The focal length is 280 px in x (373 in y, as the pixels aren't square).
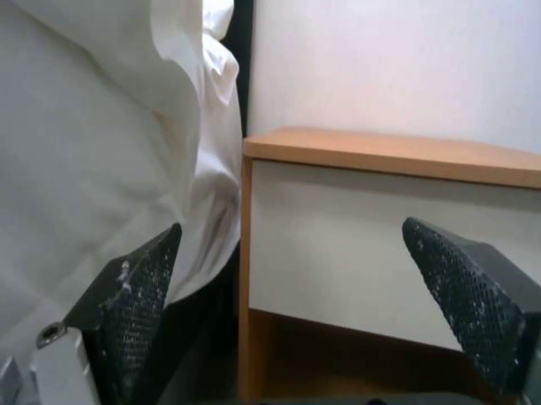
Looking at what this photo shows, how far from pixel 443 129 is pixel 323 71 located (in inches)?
10.50

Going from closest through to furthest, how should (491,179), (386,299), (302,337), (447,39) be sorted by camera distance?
(491,179)
(386,299)
(447,39)
(302,337)

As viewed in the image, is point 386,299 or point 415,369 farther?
point 415,369

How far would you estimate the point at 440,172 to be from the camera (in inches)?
10.90

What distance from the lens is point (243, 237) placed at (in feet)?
1.149

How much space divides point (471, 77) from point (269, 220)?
50.1 cm

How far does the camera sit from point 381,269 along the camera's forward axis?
0.320 meters

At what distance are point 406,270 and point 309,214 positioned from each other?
121 millimetres

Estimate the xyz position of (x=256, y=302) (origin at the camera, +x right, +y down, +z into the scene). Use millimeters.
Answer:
(-19, 96, 363)

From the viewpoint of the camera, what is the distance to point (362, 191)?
30.7cm

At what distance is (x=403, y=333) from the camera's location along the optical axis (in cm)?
32.9

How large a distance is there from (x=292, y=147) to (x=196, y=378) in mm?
470

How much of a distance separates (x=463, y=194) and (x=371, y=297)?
0.130 meters

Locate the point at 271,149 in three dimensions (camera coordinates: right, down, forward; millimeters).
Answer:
(2, -47, 308)

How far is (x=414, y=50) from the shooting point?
55.6 centimetres

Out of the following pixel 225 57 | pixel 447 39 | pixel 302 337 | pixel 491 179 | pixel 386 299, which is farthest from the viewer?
pixel 302 337

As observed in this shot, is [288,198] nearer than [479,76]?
Yes

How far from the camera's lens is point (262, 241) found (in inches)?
13.50

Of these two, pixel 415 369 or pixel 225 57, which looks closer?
pixel 225 57

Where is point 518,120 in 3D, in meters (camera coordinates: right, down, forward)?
(0.498, -0.129, 0.545)

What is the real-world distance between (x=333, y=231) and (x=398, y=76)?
385 mm

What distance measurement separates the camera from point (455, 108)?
562 millimetres

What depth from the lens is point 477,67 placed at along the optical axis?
541 millimetres
